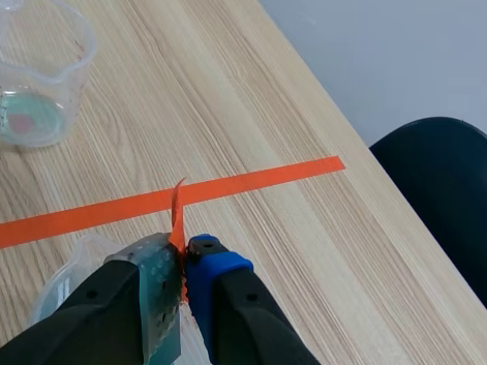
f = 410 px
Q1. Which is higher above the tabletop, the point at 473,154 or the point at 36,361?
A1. point at 36,361

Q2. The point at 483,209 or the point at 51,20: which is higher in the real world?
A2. point at 51,20

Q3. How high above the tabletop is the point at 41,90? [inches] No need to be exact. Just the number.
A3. 3

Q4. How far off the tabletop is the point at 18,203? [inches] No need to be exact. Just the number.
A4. 0

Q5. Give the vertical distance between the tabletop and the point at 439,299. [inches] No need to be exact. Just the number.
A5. 0

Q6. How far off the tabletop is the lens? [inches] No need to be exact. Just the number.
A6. 11

